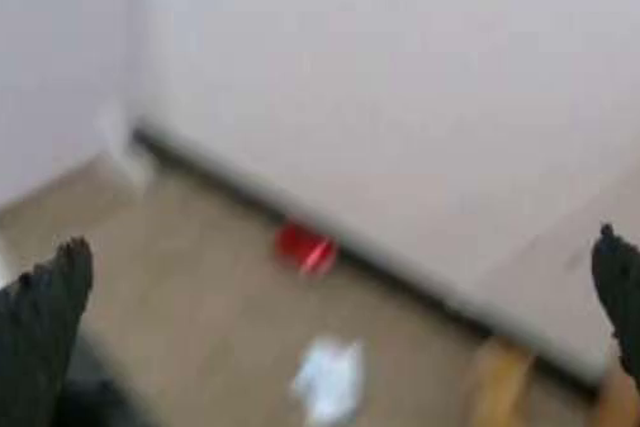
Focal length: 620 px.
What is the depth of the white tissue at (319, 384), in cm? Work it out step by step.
Actual size ≈ 11.5 cm
Endpoints: (292, 382), (362, 388)
Size in pixels = √((362 - 292)² + (388 - 382)²) = 70 px
Distance = focal length × actual size / size in pixels = 620 × 11.5 / 70 = 101.9 cm
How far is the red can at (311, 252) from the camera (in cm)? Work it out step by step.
Actual size ≈ 12.5 cm
Endpoints: (275, 236), (333, 263)
Size in pixels = √((333 - 275)² + (263 - 236)²) = 64 px
Distance = focal length × actual size / size in pixels = 620 × 12.5 / 64 = 121.1 cm
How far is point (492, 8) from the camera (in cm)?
96.5
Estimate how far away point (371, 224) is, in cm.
121.0
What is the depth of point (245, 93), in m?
1.267
